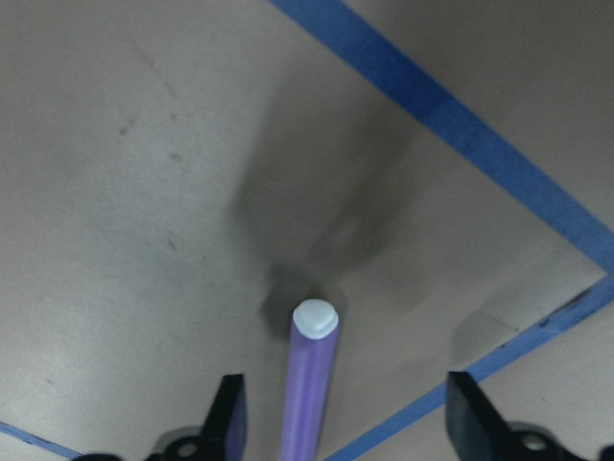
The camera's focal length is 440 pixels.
Measured from the camera, the point at (x=162, y=85) is 4.5 in away.
By my estimate, the point at (x=536, y=356) is 6.4 in from the camera.
By my estimate, the point at (x=45, y=60) is 4.5 in from the camera.
Seen from the camera, the point at (x=396, y=16) lies at a depth of 4.0 in.
